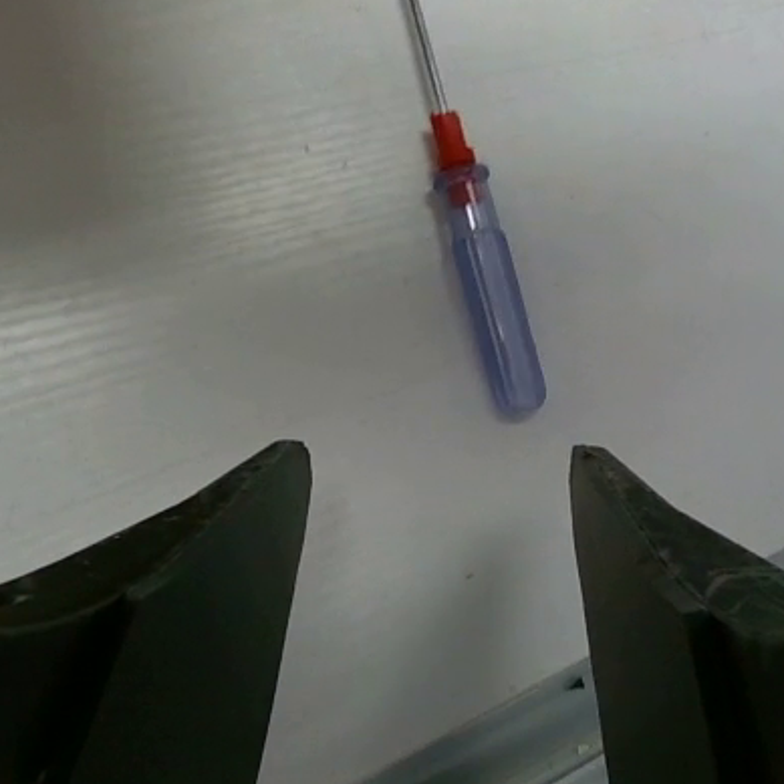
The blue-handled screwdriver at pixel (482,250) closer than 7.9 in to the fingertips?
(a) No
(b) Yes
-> (b)
